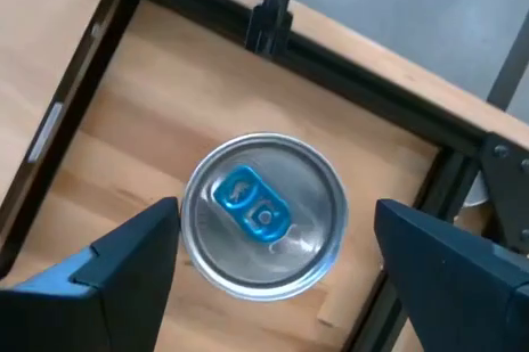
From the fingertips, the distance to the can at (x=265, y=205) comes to 0.014 meters.
